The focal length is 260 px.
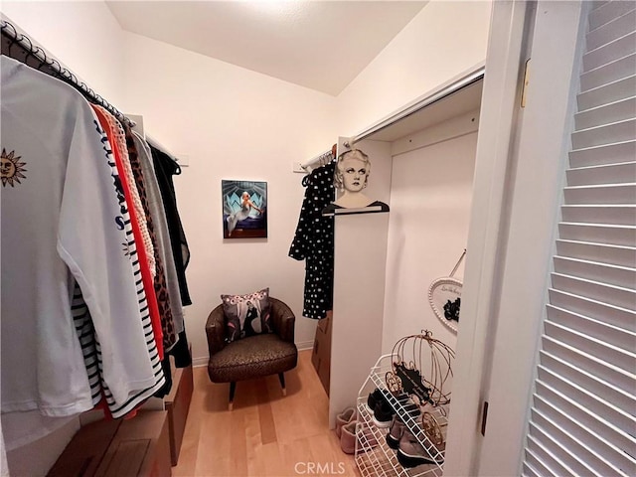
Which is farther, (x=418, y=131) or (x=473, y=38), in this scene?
(x=418, y=131)

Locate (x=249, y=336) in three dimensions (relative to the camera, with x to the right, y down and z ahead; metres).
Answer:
(-0.57, 0.82, 2.13)

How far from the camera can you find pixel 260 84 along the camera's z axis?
2312 mm

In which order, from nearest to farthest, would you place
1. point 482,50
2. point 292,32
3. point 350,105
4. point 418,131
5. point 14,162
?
point 14,162
point 482,50
point 418,131
point 292,32
point 350,105

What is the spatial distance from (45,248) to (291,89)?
240cm

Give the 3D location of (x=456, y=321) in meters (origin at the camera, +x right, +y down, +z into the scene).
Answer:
(0.65, 0.39, 1.20)

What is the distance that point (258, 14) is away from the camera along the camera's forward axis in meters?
1.54

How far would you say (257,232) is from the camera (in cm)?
246

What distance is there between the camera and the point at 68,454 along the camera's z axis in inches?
41.5

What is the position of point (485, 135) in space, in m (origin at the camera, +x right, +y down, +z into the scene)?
(0.39, -0.24, 0.59)

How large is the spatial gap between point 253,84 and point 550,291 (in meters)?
2.55

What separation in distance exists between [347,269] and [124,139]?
124 centimetres

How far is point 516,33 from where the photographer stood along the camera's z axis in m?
0.53

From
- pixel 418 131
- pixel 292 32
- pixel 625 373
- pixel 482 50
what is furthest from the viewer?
pixel 292 32

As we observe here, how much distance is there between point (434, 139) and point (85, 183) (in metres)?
1.37

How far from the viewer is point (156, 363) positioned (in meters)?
0.63

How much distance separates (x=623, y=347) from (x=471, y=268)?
269 millimetres

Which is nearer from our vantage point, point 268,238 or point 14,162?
point 14,162

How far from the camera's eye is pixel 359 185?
1513mm

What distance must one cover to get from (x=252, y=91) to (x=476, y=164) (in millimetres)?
2253

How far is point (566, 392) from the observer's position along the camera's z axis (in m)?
0.46

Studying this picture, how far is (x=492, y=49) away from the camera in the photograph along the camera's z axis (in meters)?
0.57
